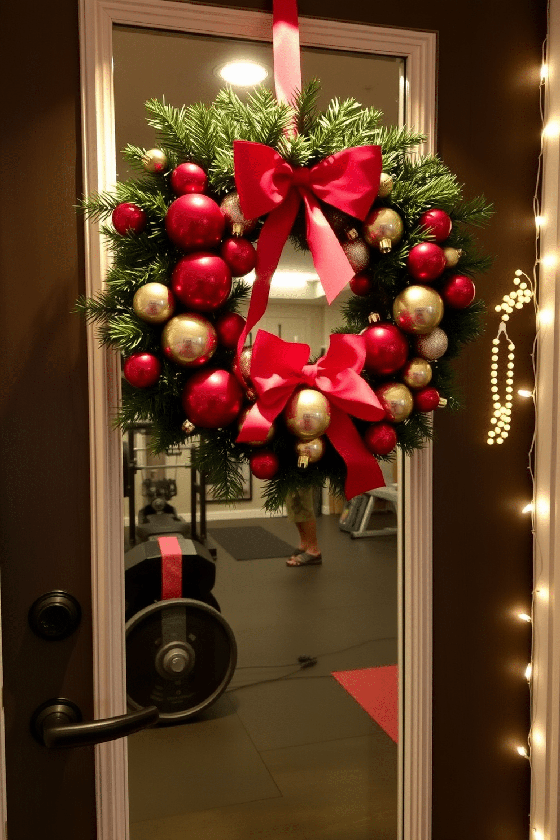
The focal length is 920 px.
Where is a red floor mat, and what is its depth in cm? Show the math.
Pixel: (375, 694)
Edge pixels: (357, 669), (398, 740)
Apparent span = √((398 - 357)² + (740 - 669)²) = 82 px
True span ≈ 33.0 cm
Distance from the camera = focal length · true span / apparent span = 920 · 33.0 / 82 = 370.2 cm
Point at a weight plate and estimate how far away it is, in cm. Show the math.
Pixel: (178, 657)
Edge pixels: (160, 720), (195, 600)
Apparent span = √((195 - 160)² + (720 - 600)²) = 125 px
True span ≈ 47.0 cm
Distance from the camera = focal length · true span / apparent span = 920 · 47.0 / 125 = 345.9 cm
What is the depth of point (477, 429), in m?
3.791
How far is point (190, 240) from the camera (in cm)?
280.4
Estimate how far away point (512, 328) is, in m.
3.795
